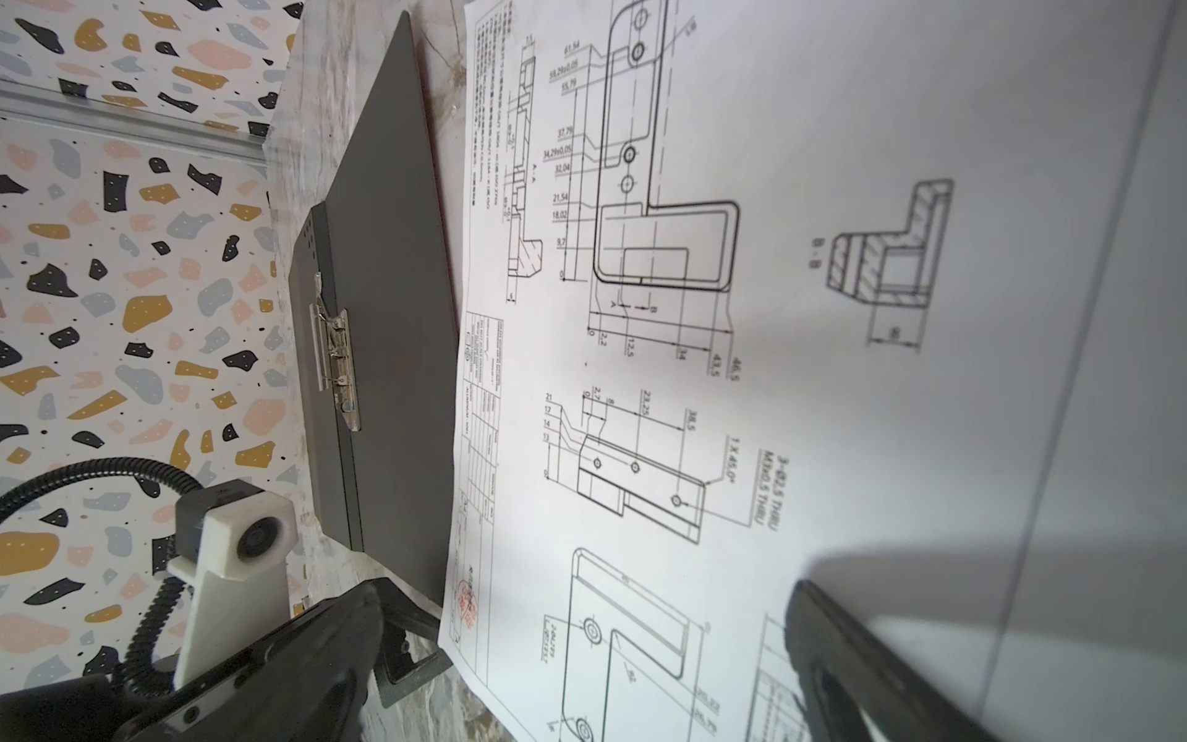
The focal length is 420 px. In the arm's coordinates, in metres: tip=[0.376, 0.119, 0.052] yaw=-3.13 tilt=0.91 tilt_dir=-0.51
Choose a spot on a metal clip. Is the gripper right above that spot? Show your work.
Metal clip: at (337, 359)
Where the gripper would land: (677, 548)
Offset right in the picture ~ -0.356 m
Offset up in the picture ~ 0.040 m
Picture right, in the arm's axes = (cos(yaw), sin(yaw)) = (cos(-3.13), sin(-3.13)) = (-1.000, -0.012)
Picture up, in the arm's axes = (-sin(yaw), cos(yaw)) = (0.012, -1.000)
Move = offset right * picture right + offset up * picture up = -0.356 * (-1.000, -0.012) + 0.040 * (0.012, -1.000) = (0.356, -0.036) m
Goal = tip + move = (0.376, 0.119) + (0.356, -0.036) = (0.732, 0.083) m
Length of the move = sqrt(0.356**2 + (-0.036)**2) = 0.358 m
Lined up (within 0.02 m)? 0.358 >= 0.02, so no
